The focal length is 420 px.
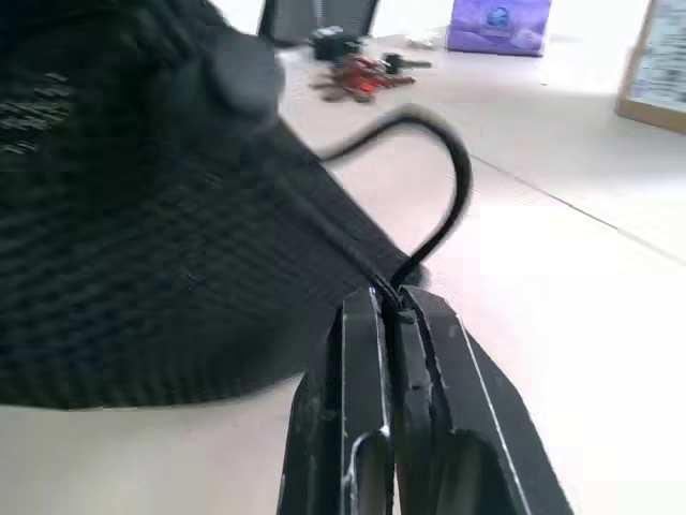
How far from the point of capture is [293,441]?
0.06m

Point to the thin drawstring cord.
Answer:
[460, 189]

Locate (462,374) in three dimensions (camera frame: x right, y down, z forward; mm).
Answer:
(19, 18, 65)

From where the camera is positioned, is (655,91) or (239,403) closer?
(239,403)

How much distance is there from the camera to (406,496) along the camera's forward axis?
2.48 inches

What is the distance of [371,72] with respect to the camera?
425 millimetres

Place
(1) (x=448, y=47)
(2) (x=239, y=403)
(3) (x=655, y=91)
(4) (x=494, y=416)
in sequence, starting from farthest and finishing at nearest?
(1) (x=448, y=47) > (3) (x=655, y=91) > (2) (x=239, y=403) > (4) (x=494, y=416)

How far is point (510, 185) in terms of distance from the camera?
0.25 m

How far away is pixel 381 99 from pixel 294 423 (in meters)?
0.38

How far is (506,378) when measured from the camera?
0.222 feet

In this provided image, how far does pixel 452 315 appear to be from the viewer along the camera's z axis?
0.256 feet

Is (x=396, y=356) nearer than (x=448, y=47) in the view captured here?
Yes

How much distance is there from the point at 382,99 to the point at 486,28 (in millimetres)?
213

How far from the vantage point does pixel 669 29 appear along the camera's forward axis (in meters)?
0.30

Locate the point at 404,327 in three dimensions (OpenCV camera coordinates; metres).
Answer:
(0.012, 0.013, 0.076)

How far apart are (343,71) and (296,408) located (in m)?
0.44

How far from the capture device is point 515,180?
253 millimetres
